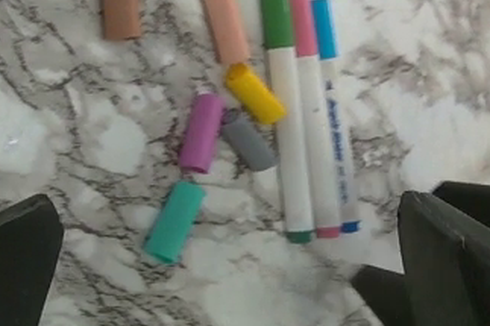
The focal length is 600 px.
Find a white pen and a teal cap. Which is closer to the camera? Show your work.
White pen: at (322, 173), depth ≈ 29.3 cm
Teal cap: at (170, 229), depth ≈ 22.0 cm
Depths: 22.0 < 29.3
Answer: teal cap
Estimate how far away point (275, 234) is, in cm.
27.8
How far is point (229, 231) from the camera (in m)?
0.256
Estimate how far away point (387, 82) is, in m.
0.363
